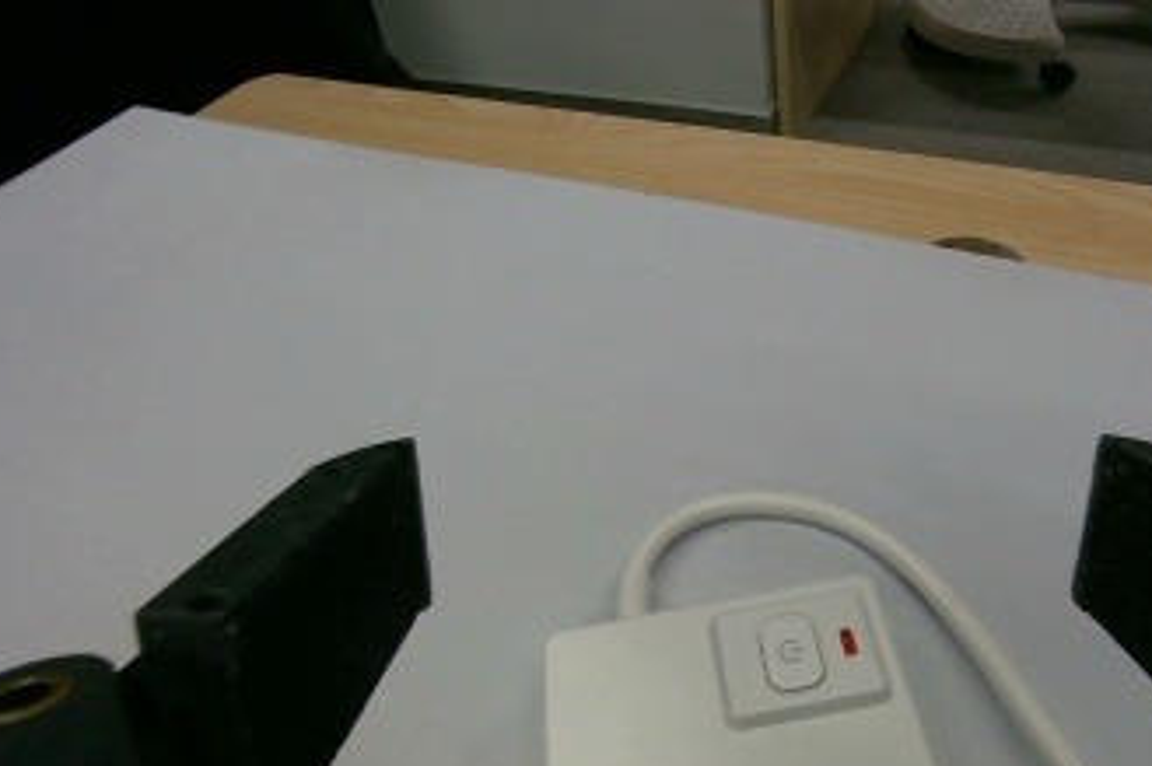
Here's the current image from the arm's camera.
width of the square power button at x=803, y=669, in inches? approximately 1.5 in
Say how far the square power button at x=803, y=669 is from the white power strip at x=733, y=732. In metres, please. approximately 0.022 m
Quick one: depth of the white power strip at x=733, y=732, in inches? approximately 6.8 in
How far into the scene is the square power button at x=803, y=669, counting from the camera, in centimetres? approximately 17.7 cm
